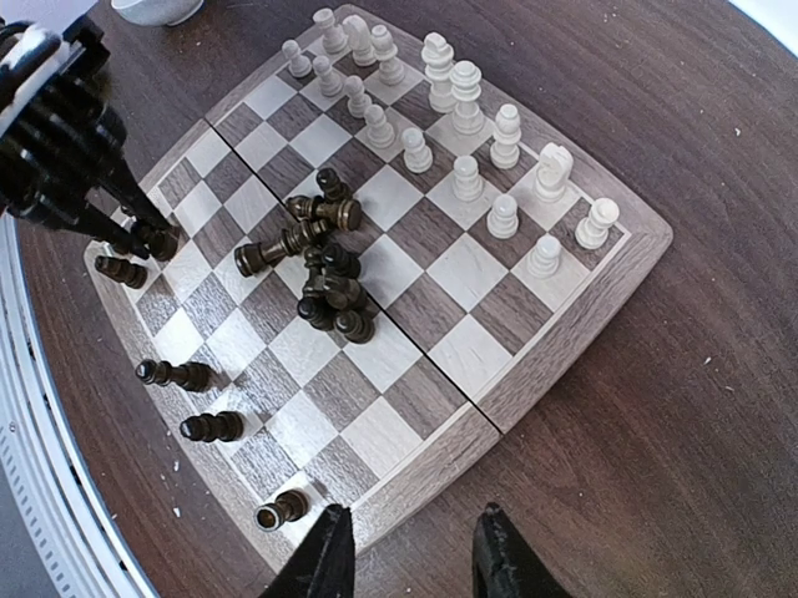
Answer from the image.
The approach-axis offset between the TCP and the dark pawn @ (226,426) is 9.1 centimeters.
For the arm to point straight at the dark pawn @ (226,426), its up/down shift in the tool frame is 5.4 centimeters down.
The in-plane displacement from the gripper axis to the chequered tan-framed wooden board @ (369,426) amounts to 2.0 centimeters left and 5.2 centimeters down.
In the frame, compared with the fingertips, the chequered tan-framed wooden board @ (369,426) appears higher.
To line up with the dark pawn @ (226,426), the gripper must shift left.
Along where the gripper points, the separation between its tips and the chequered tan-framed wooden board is 9.5 centimeters.
